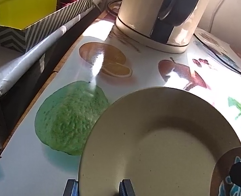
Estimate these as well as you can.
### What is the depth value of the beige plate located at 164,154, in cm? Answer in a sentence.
Along the camera's viewing axis, the beige plate located at 164,154 is 14.2 centimeters out.

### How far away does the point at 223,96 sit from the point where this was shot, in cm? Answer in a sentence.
From the lens, the point at 223,96 is about 30.0 centimeters away.

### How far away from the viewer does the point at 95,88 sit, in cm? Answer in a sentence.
The range from the camera to the point at 95,88 is 22.3 centimeters.

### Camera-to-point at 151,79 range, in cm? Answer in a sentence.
The depth at the point at 151,79 is 26.5 centimeters.

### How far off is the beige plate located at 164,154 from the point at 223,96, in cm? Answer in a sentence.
As the crow flies, the point at 223,96 to the beige plate located at 164,154 is 21.3 centimeters.

